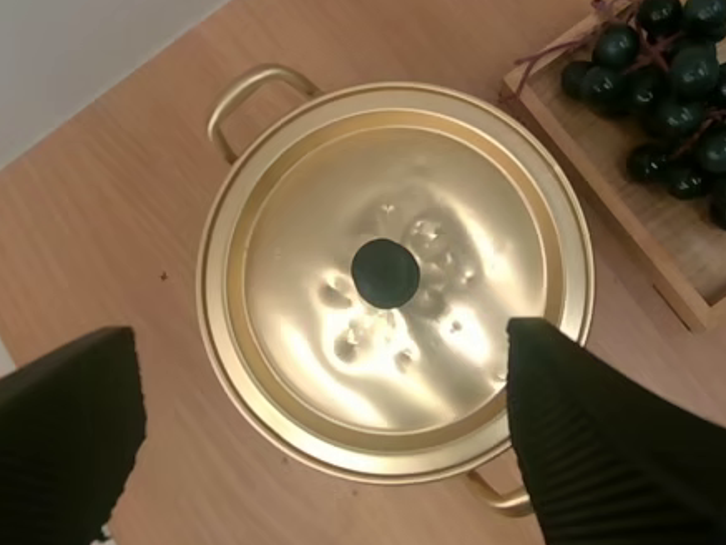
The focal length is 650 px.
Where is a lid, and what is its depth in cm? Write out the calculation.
Position in the image: (396, 220)
Edge pixels: (273, 439), (508, 117)
Span in pixels = √((508 - 273)² + (439 - 117)²) = 399 px
Physical span ≈ 17.1 cm
Distance = focal length × physical span / span in pixels = 650 × 17.1 / 399 = 27.9 cm
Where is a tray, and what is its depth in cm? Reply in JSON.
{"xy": [706, 270], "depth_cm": 32.6}
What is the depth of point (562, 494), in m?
0.090
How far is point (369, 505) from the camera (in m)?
0.330
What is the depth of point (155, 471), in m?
0.344
